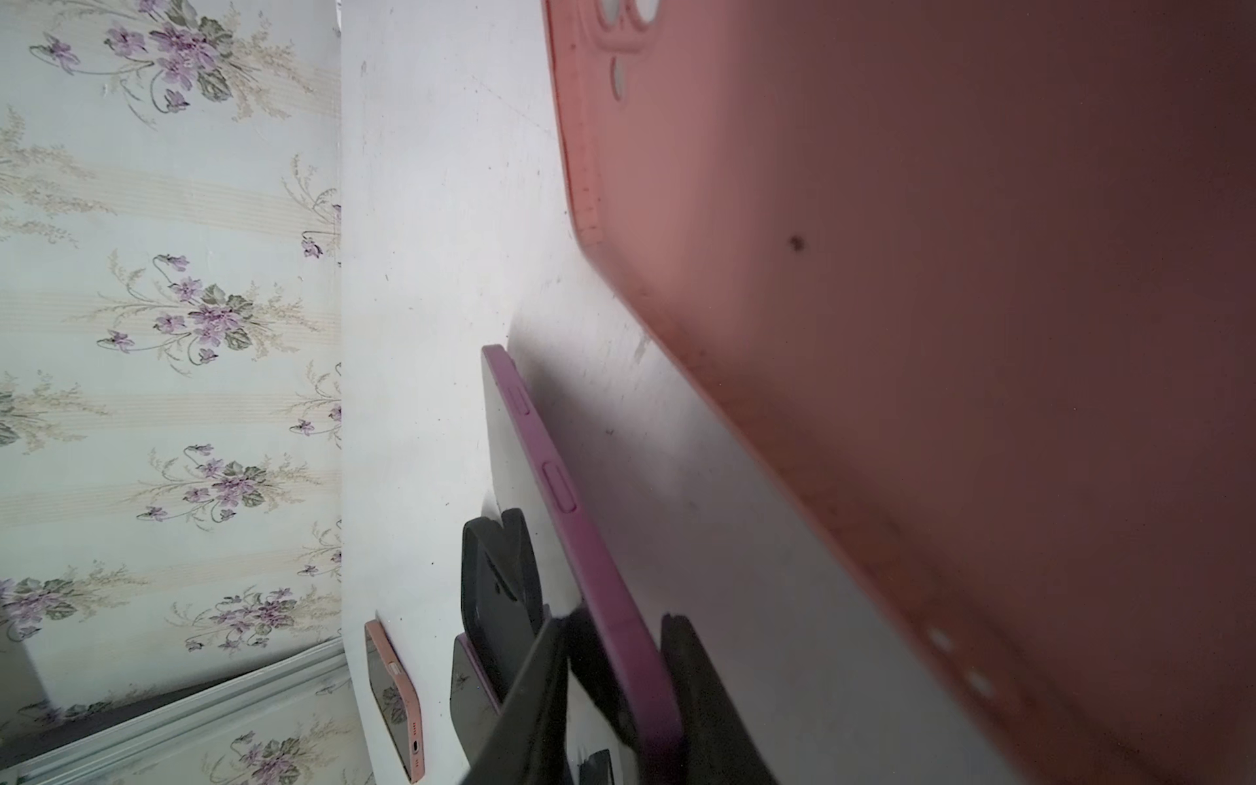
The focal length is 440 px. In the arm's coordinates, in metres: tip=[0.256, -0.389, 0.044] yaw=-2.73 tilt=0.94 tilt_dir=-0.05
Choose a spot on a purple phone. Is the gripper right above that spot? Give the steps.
Purple phone: pixel (534, 486)
Where the gripper would land: (718, 582)
Offset right in the image ≈ -0.026 m
Offset up in the image ≈ 0.026 m
Image right, in the arm's axes = (cos(yaw), sin(yaw)) = (cos(-2.73), sin(-2.73)) = (-0.916, -0.400)
Image up, in the arm's axes = (-sin(yaw), cos(yaw)) = (0.400, -0.916)
Move = offset right × image right + offset up × image up = -0.026 × (-0.916, -0.400) + 0.026 × (0.400, -0.916) = (0.034, -0.013) m
Goal = tip + move = (0.256, -0.389) + (0.034, -0.013) = (0.290, -0.402) m
Distance to move = √(0.034² + (-0.013)²) = 0.036 m
Lined up (within 0.02 m)? 0.036 ≥ 0.02, so no
